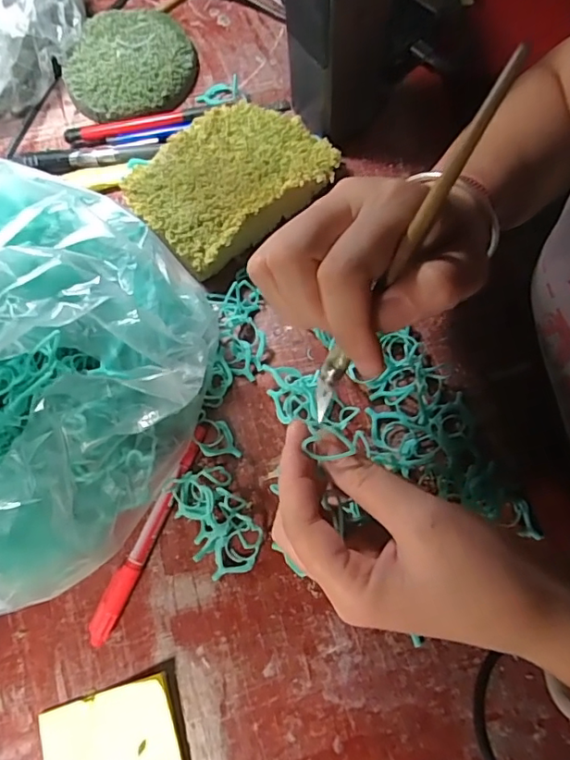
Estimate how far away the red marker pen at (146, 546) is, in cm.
32.5
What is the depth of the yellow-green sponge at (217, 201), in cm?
37.4
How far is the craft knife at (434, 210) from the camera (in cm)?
20.3
